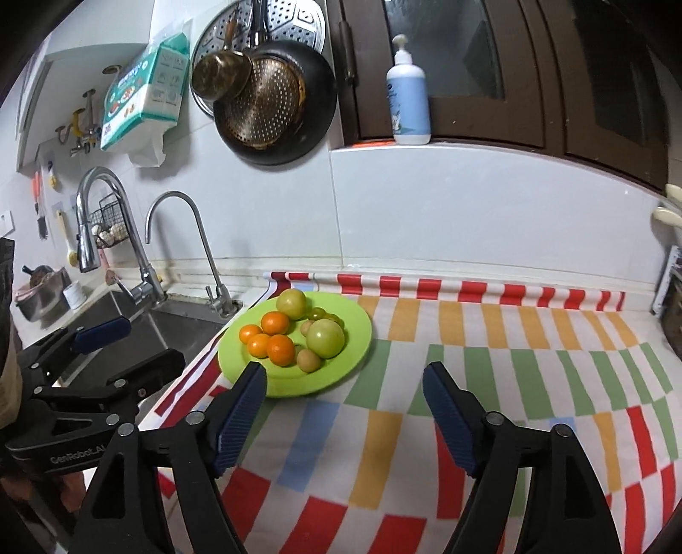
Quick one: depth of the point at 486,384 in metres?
0.261 m
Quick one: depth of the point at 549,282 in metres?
0.350 m
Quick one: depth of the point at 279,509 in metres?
0.167 m
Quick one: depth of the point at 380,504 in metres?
0.167 m
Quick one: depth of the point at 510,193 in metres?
0.315 m
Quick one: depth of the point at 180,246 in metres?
0.570 m
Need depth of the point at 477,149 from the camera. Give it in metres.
0.300 m
